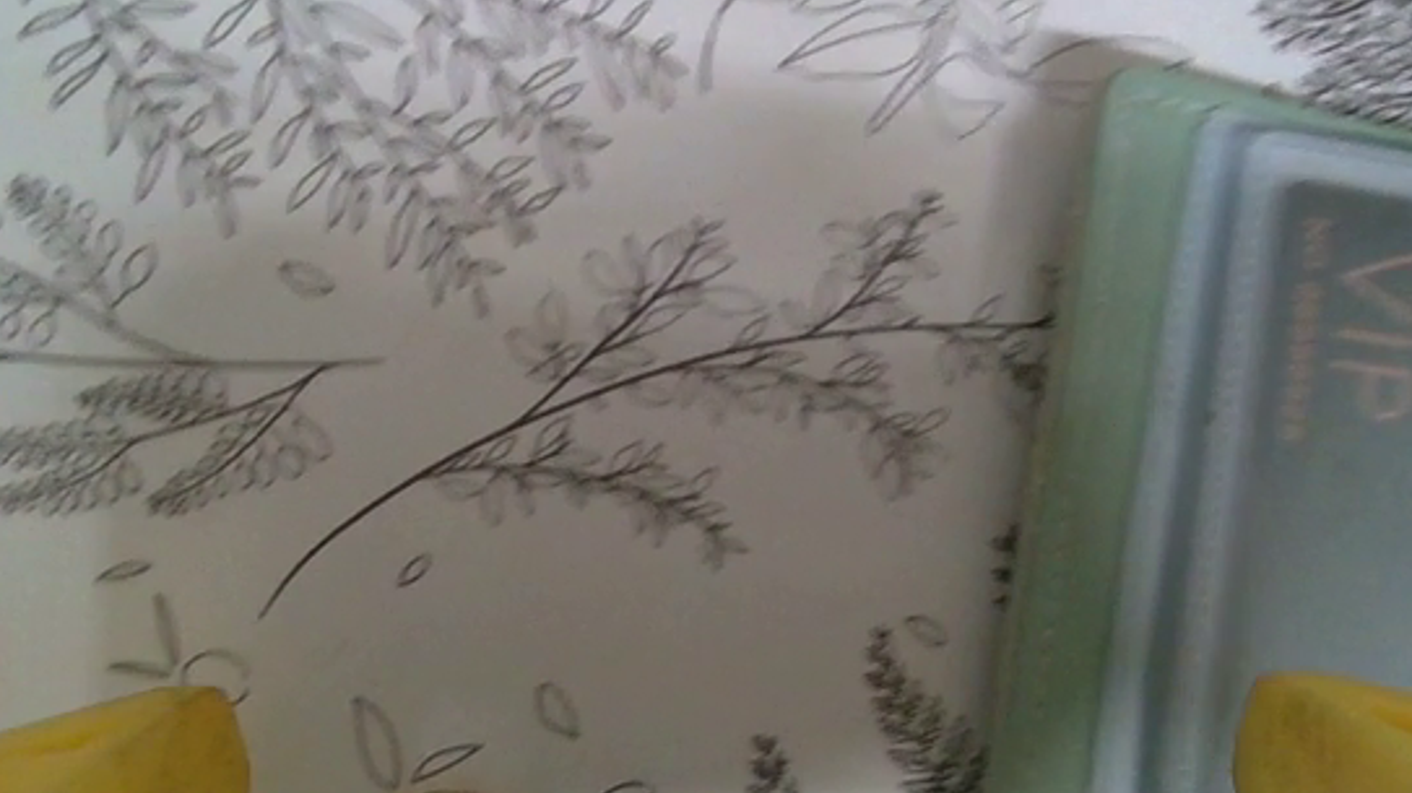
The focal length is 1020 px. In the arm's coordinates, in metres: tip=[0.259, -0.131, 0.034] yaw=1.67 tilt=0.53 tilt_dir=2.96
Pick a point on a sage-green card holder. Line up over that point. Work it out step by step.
Sage-green card holder: at (1306, 302)
Where the gripper would land: (712, 671)
Gap right in the picture ≈ 0.064 m
Gap up in the picture ≈ 0.040 m
Picture right, in the arm's axes = (cos(yaw), sin(yaw)) = (cos(1.67), sin(1.67)) = (-0.099, 0.995)
Picture up, in the arm's axes = (-sin(yaw), cos(yaw)) = (-0.995, -0.099)
Move = gap right × picture right + gap up × picture up = 0.064 × (-0.099, 0.995) + 0.040 × (-0.995, -0.099) = (-0.046, 0.060) m
New position = tip + move = (0.259, -0.131) + (-0.046, 0.060) = (0.213, -0.071) m
Length of the move = √((-0.046)² + 0.060²) = 0.076 m
Lined up before the move (within 0.02 m)? 0.076 ≥ 0.02, so no
